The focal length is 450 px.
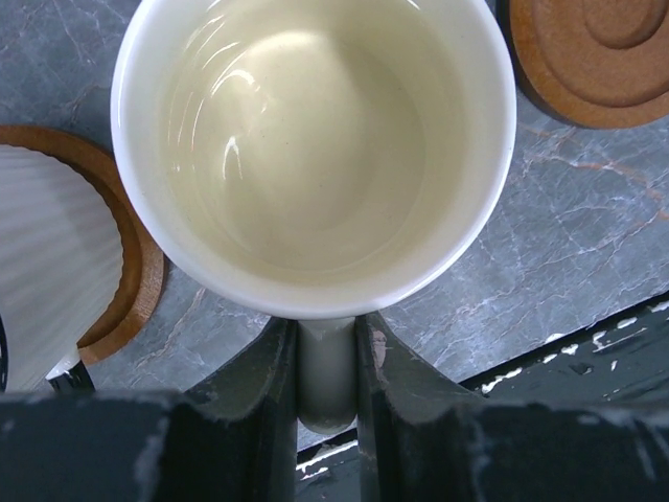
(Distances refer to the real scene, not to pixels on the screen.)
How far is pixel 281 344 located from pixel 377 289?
2.5cm

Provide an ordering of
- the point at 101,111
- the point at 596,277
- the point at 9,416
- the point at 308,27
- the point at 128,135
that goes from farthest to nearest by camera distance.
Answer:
1. the point at 596,277
2. the point at 101,111
3. the point at 308,27
4. the point at 128,135
5. the point at 9,416

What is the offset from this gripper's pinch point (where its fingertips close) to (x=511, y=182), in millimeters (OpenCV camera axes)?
(88, -52, 69)

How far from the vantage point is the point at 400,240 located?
12.2cm

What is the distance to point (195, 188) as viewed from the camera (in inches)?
4.76

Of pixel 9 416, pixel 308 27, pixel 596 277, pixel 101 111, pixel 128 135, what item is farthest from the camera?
pixel 596 277

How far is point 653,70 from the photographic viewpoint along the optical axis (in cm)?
20.3

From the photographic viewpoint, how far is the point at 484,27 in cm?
10.1

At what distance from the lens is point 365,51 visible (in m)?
0.127

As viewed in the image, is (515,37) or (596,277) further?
(596,277)

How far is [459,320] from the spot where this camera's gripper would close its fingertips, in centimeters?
10.7

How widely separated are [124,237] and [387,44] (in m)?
0.135

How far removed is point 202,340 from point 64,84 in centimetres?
12.8

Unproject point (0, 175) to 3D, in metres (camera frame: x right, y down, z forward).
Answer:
(-0.103, -0.023, 0.137)

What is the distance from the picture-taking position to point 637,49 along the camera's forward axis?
0.658 ft

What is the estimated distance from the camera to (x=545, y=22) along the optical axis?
19.3 centimetres

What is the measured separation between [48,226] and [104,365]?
0.104m

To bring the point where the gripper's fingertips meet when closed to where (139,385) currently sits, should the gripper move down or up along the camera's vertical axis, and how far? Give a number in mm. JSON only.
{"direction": "down", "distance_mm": 47}

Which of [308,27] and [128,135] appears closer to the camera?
[128,135]

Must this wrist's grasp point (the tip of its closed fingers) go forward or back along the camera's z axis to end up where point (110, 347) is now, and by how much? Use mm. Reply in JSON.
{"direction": "forward", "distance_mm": 56}

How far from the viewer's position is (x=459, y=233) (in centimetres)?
10.3

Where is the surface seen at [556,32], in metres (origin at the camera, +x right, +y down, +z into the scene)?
(0.096, -0.094, 0.195)

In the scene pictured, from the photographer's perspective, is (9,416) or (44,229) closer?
(9,416)

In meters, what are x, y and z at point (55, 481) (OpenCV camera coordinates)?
(-0.019, 0.016, 0.030)

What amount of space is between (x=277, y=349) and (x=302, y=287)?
0.056 feet

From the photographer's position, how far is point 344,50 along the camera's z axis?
0.420ft

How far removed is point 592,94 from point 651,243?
0.087 metres
